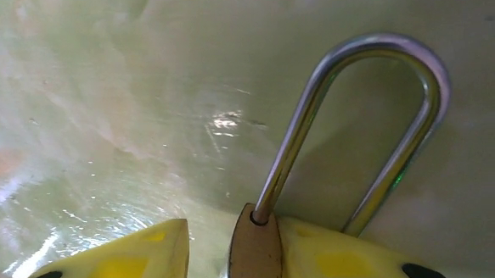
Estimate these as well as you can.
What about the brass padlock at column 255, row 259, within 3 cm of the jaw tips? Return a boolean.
true

